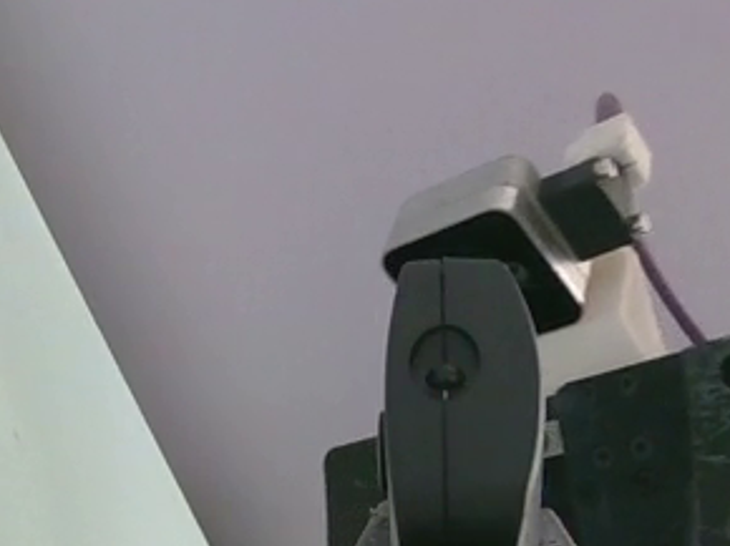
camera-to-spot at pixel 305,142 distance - 730 mm
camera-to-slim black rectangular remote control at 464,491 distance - 82 mm
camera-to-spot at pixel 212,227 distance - 746 mm
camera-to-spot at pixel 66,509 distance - 559 mm
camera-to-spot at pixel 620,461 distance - 219 mm
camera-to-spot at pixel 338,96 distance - 723 mm
